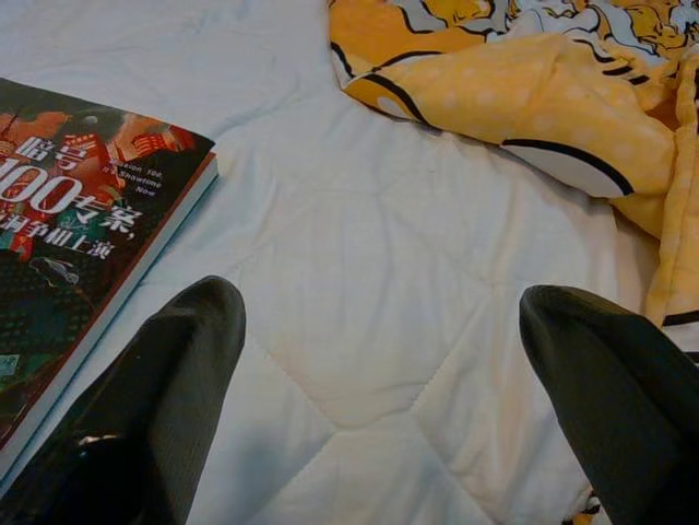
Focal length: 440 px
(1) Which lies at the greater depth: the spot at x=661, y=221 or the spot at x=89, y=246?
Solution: spot at x=661, y=221
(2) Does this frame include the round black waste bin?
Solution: No
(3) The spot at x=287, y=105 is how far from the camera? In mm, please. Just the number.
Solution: 333
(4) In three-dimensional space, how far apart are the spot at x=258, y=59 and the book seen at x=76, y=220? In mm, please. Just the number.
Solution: 224
